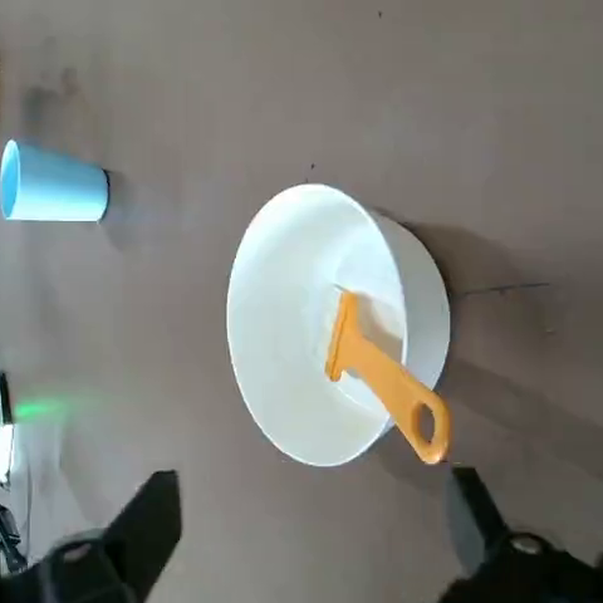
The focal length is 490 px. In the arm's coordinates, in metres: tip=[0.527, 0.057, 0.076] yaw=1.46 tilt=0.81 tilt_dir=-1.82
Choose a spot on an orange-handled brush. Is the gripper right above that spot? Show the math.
Orange-handled brush: pixel (378, 373)
Where the gripper would land: (454, 428)
Offset right in the image ≈ -0.002 m
Offset up in the image ≈ 0.028 m
Image right, in the arm's axes = (cos(yaw), sin(yaw)) = (cos(1.46), sin(1.46)) = (0.111, 0.994)
Image up, in the arm's axes = (-sin(yaw), cos(yaw)) = (-0.994, 0.111)
Move = offset right × image right + offset up × image up = -0.002 × (0.111, 0.994) + 0.028 × (-0.994, 0.111) = (-0.028, 0.001) m
New position = tip + move = (0.527, 0.057) + (-0.028, 0.001) = (0.499, 0.058) m
Length of the move = √((-0.028)² + 0.001²) = 0.028 m
Lined up (within 0.02 m)? 0.028 ≥ 0.02, so no
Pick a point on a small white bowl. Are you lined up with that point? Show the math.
Small white bowl: pixel (283, 302)
Where the gripper would land: (454, 428)
Offset right in the image ≈ -0.088 m
Offset up in the image ≈ 0.054 m
Image right, in the arm's axes = (cos(yaw), sin(yaw)) = (cos(1.46), sin(1.46)) = (0.111, 0.994)
Image up, in the arm's axes = (-sin(yaw), cos(yaw)) = (-0.994, 0.111)
Move = offset right × image right + offset up × image up = -0.088 × (0.111, 0.994) + 0.054 × (-0.994, 0.111) = (-0.063, -0.081) m
New position = tip + move = (0.527, 0.057) + (-0.063, -0.081) = (0.464, -0.024) m
Length of the move = √((-0.063)² + (-0.081)²) = 0.103 m
Lined up (within 0.02 m)? 0.103 ≥ 0.02, so no
